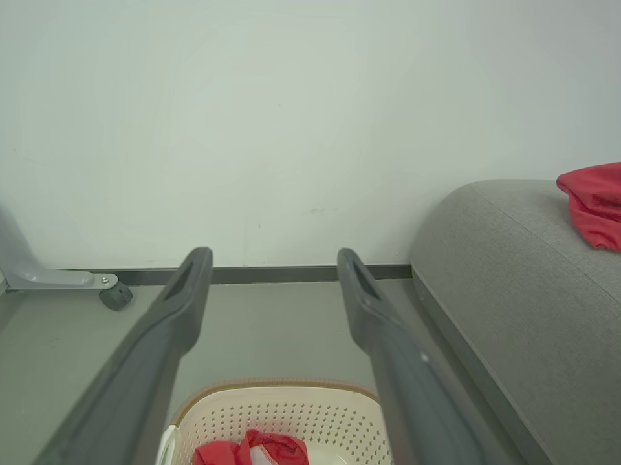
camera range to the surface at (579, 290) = 18.0 in
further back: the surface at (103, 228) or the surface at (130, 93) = the surface at (103, 228)
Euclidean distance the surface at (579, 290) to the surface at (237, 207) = 22.7 in
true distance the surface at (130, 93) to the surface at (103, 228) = 11.3 in
